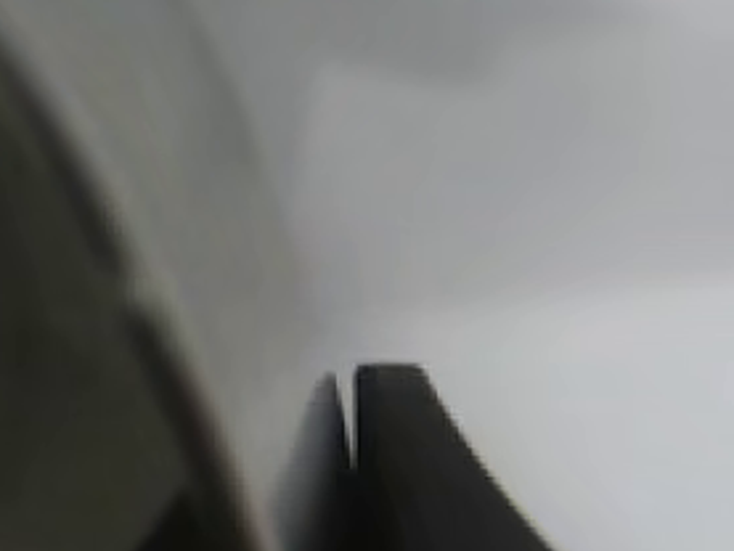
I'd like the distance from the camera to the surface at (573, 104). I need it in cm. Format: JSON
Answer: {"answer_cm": 19.5}
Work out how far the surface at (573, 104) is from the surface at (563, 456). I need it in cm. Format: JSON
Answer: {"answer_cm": 5.2}
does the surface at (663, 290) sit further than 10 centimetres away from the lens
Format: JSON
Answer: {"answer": true}
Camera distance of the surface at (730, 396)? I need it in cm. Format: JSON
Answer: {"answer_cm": 19.7}
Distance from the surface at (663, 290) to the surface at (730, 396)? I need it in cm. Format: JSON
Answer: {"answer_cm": 1.7}
